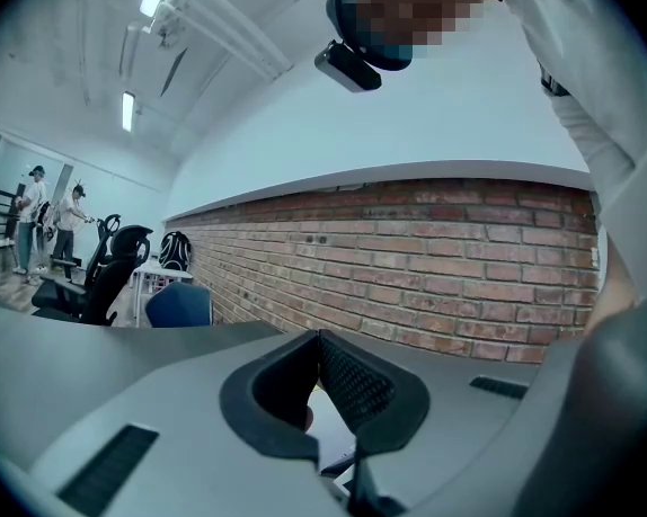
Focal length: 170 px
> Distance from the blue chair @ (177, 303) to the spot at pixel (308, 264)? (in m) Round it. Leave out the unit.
0.85
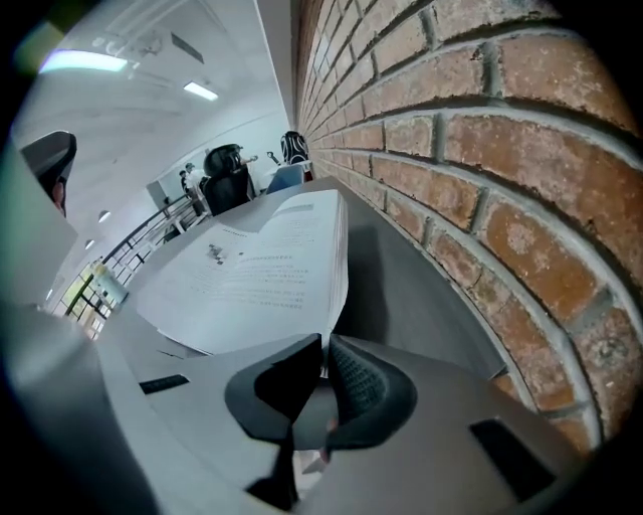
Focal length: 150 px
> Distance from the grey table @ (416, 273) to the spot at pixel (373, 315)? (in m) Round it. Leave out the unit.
0.08
